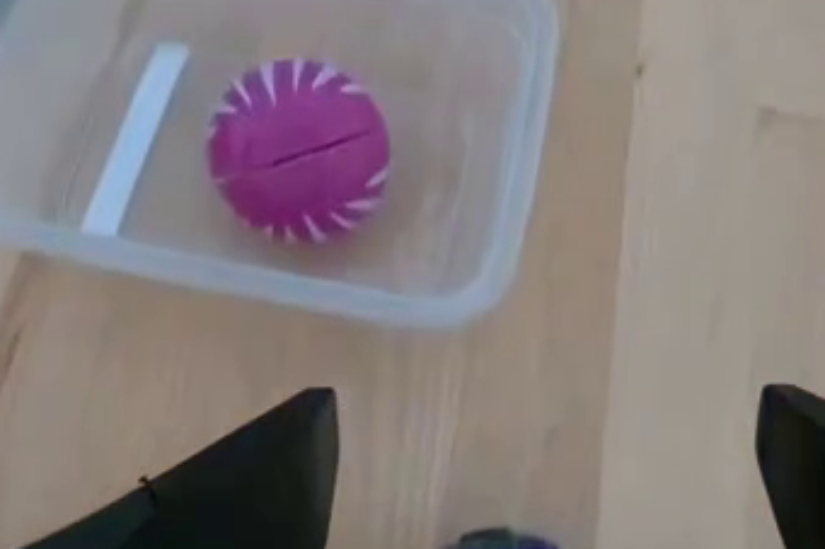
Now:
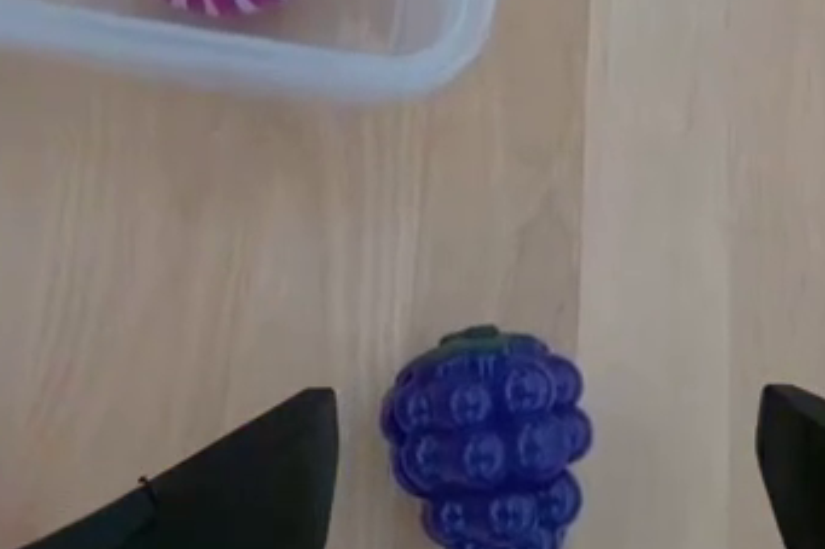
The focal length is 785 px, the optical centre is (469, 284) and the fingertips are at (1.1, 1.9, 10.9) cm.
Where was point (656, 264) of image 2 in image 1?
[675, 464]
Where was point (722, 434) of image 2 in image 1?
out of view
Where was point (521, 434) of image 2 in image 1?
out of view
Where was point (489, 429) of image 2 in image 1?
out of view
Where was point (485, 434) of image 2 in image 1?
out of view
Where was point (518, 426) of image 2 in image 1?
out of view
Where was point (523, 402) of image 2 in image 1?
out of view
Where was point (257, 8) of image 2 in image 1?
[328, 238]
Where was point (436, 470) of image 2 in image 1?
out of view
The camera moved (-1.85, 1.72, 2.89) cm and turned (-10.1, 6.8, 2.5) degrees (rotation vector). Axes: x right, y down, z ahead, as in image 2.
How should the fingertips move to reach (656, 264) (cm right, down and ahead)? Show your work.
Match in image 1: (675, 464)
Lens distortion: small
Without the rotation = (675, 464) rotated by (10.1, -6.8, -2.5) degrees = (579, 313)
Disparity in x = 579 - 656 = -77 px
Pixels from centre = 579 - 469 = 110 px
Depth = (focal length · move right - pixels from centre · move ahead) / disparity = (785 · (-1.85) - 110 · 2.89) / (-77) = (-1452.25 - 317.9) / (-77) = -1770.15 / (-77) = 23.0 cm
Right of the camera = (x - centre x) · depth / focal length = (656 - 469) · 23.0 / 785 = 5.5 cm
Down from the camera = (y - centre y) · depth / focal length = (264 - 284) · 23.0 / 785 = -0.6 cm
Offset = (right, down, depth) - fingertips = (5.5, -0.6, 23.0) - (1.1, 1.9, 10.9) = (4.4, -2.5, 12.1) cm
Is that point where the fingertips would close? no
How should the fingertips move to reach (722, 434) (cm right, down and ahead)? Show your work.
Match in image 1: out of view, so can't triangulate
Estimated depth ≈ 22.4 cm
Right of the camera = (x - centre x) · depth / focal length = (722 - 469) · 22.4 / 785 = 7.2 cm
Down from the camera = (y - centre y) · depth / focal length = (434 - 284) · 22.4 / 785 = 4.3 cm
Offset = (right, down, depth) - fingertips = (7.2, 4.3, 22.4) - (1.1, 1.9, 10.9) = (6.1, 2.4, 11.5) cm
Is that point where the fingertips would close? no
